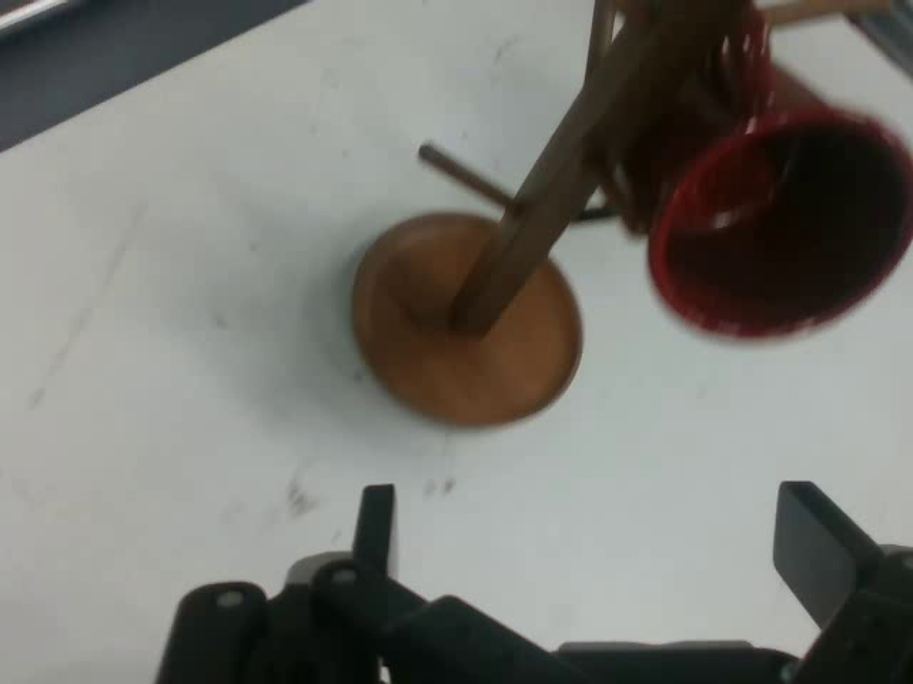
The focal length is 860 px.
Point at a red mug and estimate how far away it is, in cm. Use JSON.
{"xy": [775, 200], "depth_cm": 39.9}
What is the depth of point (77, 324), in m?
0.48
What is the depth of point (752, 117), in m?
0.30
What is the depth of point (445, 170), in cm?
38.9
